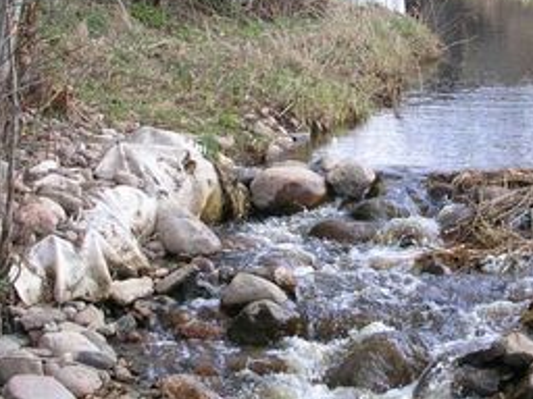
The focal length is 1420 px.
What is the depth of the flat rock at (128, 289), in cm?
848.4
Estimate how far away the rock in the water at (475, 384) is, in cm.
720.7
